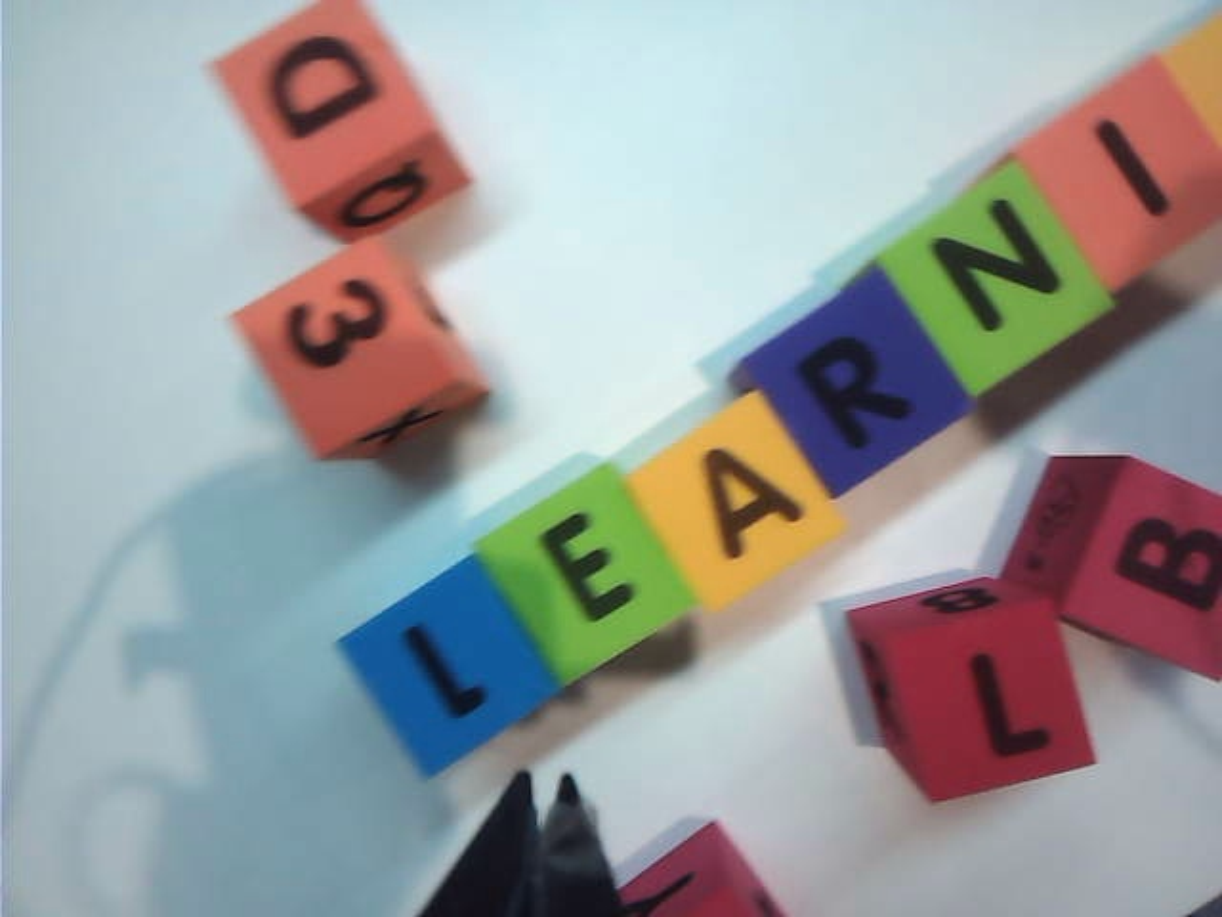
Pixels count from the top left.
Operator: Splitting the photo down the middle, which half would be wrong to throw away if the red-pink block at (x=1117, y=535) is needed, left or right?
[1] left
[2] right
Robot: [2]
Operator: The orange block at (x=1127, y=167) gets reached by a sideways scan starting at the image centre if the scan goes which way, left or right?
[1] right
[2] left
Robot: [1]
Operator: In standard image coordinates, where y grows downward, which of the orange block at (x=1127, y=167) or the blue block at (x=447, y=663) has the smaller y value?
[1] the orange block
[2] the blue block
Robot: [1]
